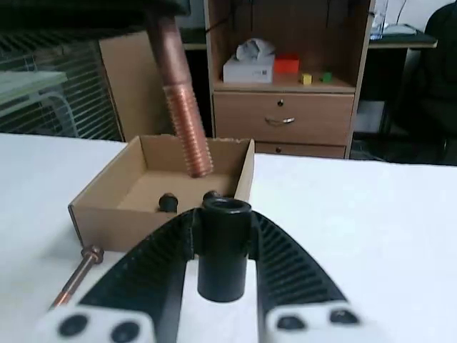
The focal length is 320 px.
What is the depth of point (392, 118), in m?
1.83
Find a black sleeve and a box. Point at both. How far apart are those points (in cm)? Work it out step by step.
Black sleeve: at (223, 246), depth ≈ 12.2 cm
Box: at (121, 189), depth ≈ 36.8 cm
Offset across the image ≈ 12.6 cm
Depth offset = 36.8 − 12.2 = 24.6 cm
Total distance = √(offset across the image² + depth offset²) = √(12.6² + 24.6²) = 27.6 cm
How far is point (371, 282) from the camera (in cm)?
26.5
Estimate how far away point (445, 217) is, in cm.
33.2
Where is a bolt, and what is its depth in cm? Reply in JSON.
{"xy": [180, 103], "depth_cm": 10.2}
